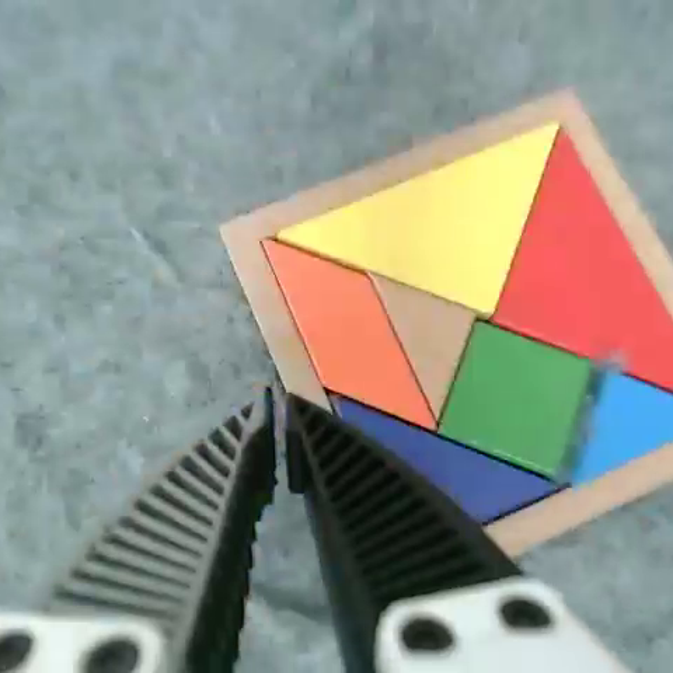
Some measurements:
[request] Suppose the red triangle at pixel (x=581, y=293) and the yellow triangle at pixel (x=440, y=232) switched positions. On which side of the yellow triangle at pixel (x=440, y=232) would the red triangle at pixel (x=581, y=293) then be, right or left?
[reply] left
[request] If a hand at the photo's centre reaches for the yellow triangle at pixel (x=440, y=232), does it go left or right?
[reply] right
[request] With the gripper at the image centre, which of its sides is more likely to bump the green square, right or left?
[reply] right
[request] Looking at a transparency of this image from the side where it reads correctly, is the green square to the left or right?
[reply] right
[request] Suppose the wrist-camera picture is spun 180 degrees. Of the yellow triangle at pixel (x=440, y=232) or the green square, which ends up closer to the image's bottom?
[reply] the yellow triangle
